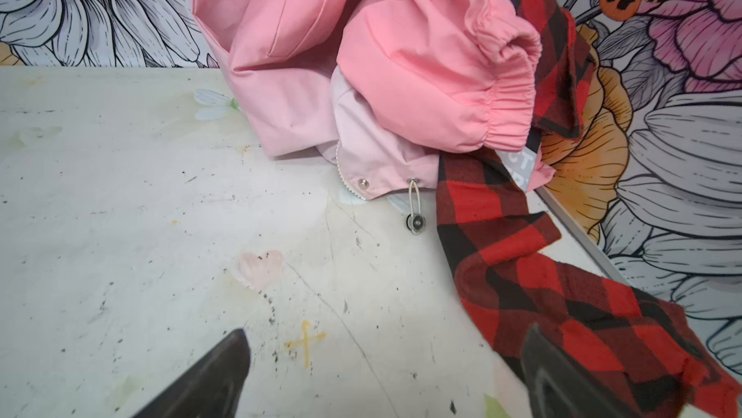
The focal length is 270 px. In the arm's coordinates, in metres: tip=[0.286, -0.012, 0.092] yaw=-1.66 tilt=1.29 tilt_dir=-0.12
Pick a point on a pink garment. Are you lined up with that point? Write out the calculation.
Pink garment: pixel (296, 2)
Spot straight below the gripper: (367, 407)
Gap right in the picture ≈ -0.077 m
Gap up in the picture ≈ 0.237 m
Picture right, in the arm's axes = (cos(yaw), sin(yaw)) = (cos(-1.66), sin(-1.66)) = (-0.089, -0.996)
Picture up, in the arm's axes = (-sin(yaw), cos(yaw)) = (0.996, -0.089)
Move = gap right · picture right + gap up · picture up = -0.077 · (-0.089, -0.996) + 0.237 · (0.996, -0.089) = (0.243, 0.056) m
New position = tip + move = (0.286, -0.012) + (0.243, 0.056) = (0.529, 0.044) m
Length of the move = √(0.243² + 0.056²) = 0.249 m
Lined up (within 0.02 m)? 0.249 ≥ 0.02, so no
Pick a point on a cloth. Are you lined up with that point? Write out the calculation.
Cloth: pixel (626, 335)
Spot straight below the gripper: (367, 407)
Gap right in the picture ≈ 0.173 m
Gap up in the picture ≈ 0.035 m
Picture right, in the arm's axes = (cos(yaw), sin(yaw)) = (cos(-1.66), sin(-1.66)) = (-0.089, -0.996)
Picture up, in the arm's axes = (-sin(yaw), cos(yaw)) = (0.996, -0.089)
Move = gap right · picture right + gap up · picture up = 0.173 · (-0.089, -0.996) + 0.035 · (0.996, -0.089) = (0.019, -0.175) m
New position = tip + move = (0.286, -0.012) + (0.019, -0.175) = (0.305, -0.187) m
Length of the move = √(0.019² + (-0.175)²) = 0.176 m
Lined up (within 0.02 m)? 0.176 ≥ 0.02, so no
